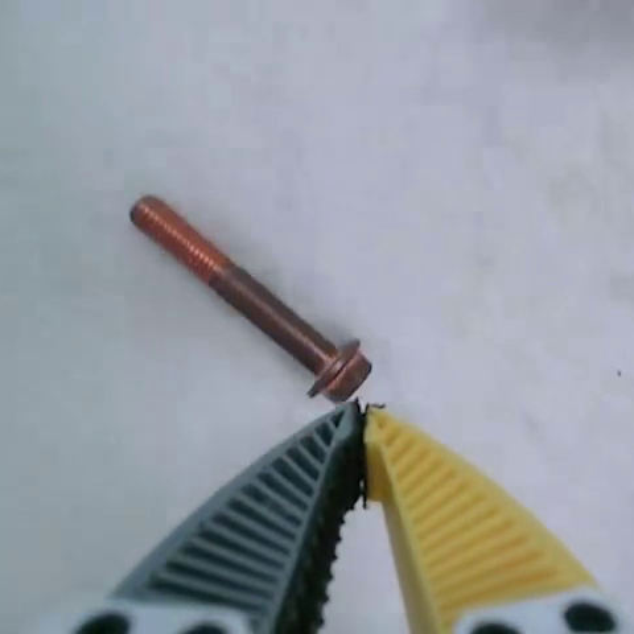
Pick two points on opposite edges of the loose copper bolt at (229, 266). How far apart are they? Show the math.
Physical span ≈ 7.4 cm
Edges: (157, 196), (356, 390)
Span in the image = √((356 - 157)² + (390 - 196)²) = 278 px
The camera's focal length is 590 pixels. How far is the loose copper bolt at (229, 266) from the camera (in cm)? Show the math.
Distance = focal length × physical span / span in the image = 590 × 7.4 / 278 = 15.7 cm
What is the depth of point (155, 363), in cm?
17.4
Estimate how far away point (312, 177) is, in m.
0.16
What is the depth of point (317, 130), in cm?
15.4
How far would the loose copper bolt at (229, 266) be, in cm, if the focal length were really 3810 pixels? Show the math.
Distance = focal length × physical span / span in the image = 3810 × 7.4 / 278 = 101.4 cm
